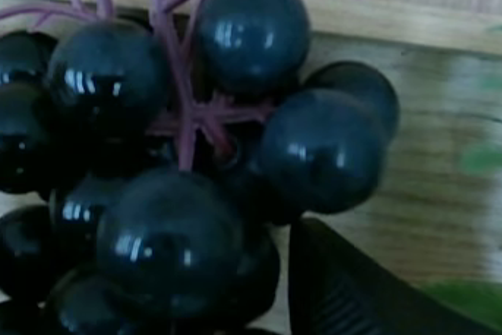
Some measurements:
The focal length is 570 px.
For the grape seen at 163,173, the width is 0.021 m.
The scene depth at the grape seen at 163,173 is 0.084 m.
